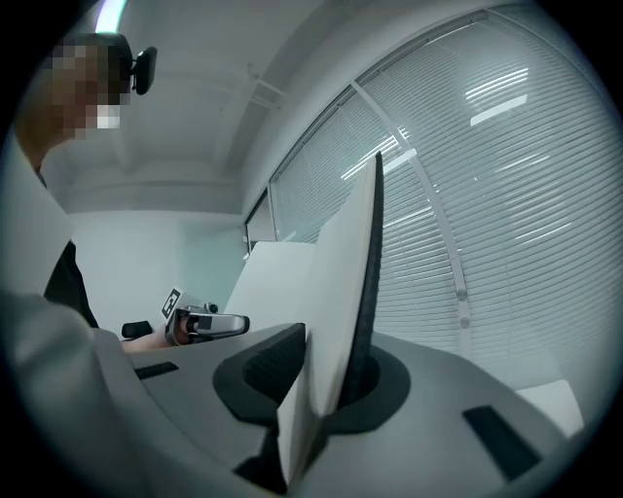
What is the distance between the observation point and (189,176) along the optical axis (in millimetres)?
1727

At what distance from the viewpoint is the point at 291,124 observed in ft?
3.657

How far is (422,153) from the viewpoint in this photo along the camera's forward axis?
1.496ft

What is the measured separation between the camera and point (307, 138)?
101.7 cm

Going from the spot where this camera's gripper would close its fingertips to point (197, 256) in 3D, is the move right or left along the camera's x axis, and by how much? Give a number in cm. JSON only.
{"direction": "left", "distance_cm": 147.0}

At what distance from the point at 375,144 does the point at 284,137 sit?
0.971 metres

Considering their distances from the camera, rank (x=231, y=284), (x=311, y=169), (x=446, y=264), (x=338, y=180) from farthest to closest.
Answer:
(x=231, y=284) → (x=311, y=169) → (x=338, y=180) → (x=446, y=264)

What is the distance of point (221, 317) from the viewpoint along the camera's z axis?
171mm

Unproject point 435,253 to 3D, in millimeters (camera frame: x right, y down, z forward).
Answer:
(460, 22, 457)

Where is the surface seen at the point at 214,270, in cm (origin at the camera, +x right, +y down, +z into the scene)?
(-126.8, 30.3, 168.4)

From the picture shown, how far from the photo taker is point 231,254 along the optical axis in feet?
6.111

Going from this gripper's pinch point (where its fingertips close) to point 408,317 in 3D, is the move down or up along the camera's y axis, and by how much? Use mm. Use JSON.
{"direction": "down", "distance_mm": 246}

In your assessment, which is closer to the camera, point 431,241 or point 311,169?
point 431,241

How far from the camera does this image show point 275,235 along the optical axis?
1321 millimetres

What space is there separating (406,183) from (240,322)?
711mm

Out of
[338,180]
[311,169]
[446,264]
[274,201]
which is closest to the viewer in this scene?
[446,264]

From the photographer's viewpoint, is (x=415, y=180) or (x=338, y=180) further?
(x=338, y=180)

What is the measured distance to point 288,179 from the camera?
4.016 feet

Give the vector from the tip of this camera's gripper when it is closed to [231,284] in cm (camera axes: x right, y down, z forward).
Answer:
(-106.4, 43.4, 165.1)

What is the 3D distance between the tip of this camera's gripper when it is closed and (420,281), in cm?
59.1

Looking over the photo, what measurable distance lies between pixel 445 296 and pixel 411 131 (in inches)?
27.50

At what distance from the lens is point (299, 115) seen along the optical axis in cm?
102.2

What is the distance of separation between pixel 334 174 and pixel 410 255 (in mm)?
625

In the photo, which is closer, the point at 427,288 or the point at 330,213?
the point at 427,288

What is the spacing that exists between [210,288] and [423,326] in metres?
2.081

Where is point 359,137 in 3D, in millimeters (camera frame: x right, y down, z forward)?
(260, -610, 683)

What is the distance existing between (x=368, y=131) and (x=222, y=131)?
2.071m
